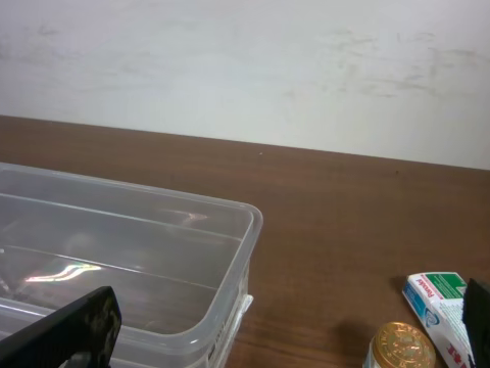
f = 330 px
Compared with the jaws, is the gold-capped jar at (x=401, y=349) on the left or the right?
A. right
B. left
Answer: A
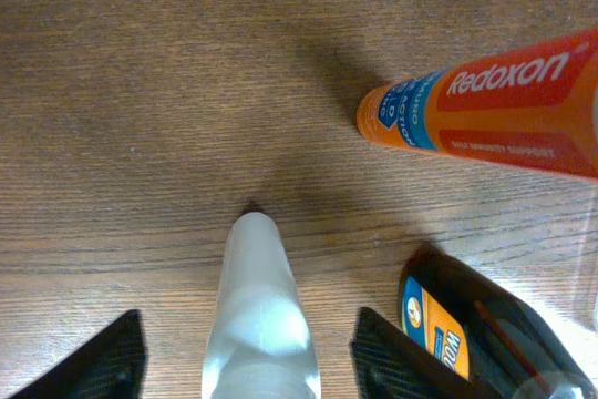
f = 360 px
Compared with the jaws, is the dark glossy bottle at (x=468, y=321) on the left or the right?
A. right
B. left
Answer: A
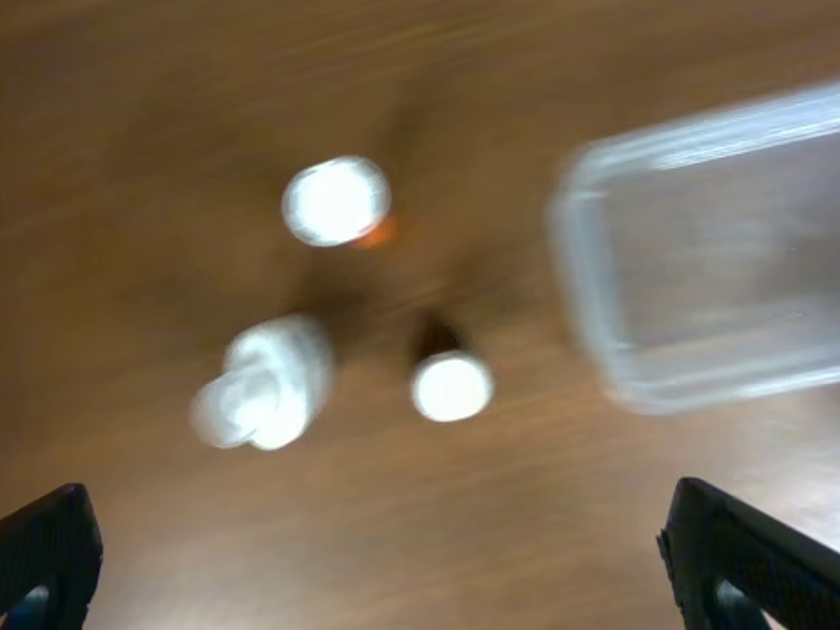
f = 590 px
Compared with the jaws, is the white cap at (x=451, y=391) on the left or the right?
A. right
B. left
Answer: A
